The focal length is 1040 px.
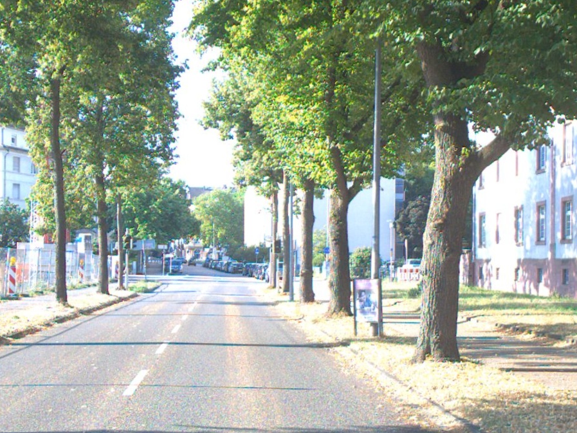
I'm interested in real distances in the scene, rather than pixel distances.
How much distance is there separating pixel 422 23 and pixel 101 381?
21.8ft

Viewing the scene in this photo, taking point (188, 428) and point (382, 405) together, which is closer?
point (188, 428)

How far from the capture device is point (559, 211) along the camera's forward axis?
48059 millimetres

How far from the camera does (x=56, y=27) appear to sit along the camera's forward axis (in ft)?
75.6

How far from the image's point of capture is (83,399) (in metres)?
12.5

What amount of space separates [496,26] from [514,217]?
42022mm

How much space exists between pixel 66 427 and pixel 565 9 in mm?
8405

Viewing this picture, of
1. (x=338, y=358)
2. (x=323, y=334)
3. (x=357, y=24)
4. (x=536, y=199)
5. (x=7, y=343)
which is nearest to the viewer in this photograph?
(x=357, y=24)

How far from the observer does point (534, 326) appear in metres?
24.0

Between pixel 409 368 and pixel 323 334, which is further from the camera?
pixel 323 334

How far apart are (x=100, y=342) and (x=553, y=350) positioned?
380 inches

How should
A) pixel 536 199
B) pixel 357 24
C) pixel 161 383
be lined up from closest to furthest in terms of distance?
pixel 161 383
pixel 357 24
pixel 536 199

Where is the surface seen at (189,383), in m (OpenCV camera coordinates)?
(-1.36, 2.18, 14.15)

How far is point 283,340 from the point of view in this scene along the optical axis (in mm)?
23444

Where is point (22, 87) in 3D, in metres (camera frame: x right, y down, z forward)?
(-8.11, -3.75, 31.63)

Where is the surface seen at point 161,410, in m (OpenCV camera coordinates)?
(-1.41, 2.05, 11.45)

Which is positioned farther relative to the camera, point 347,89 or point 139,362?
point 347,89

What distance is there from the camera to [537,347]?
782 inches

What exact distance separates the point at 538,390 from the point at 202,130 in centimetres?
4240

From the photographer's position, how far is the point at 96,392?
43.1 ft

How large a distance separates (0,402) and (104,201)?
108ft

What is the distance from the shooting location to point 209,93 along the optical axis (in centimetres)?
5294

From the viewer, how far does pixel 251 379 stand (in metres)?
14.8
